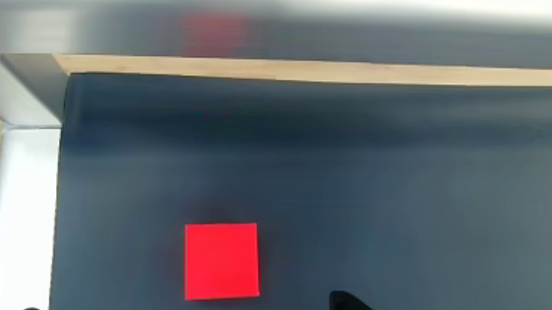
- camera range to the red cube at (x=221, y=258) (metres): 0.150
- the red cube at (x=221, y=258) width (metres): 0.029
